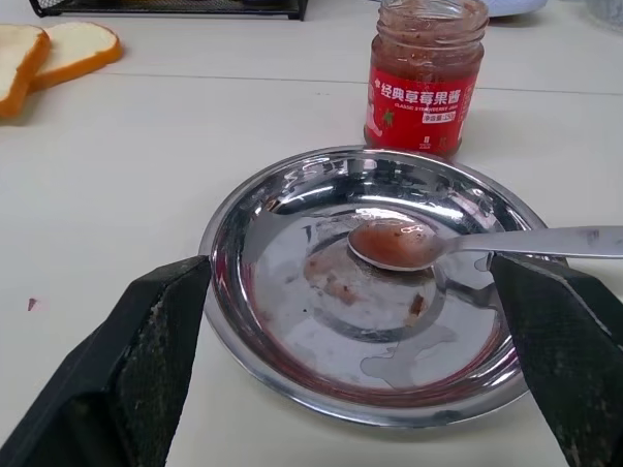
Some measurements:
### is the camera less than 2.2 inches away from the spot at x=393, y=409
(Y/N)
N

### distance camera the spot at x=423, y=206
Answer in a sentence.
In camera coordinates, the spot at x=423, y=206 has a depth of 8.0 inches.

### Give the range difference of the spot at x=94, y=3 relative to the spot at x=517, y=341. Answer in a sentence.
The additional distance from the camera to the spot at x=94, y=3, beyond the spot at x=517, y=341, is 14.0 inches.

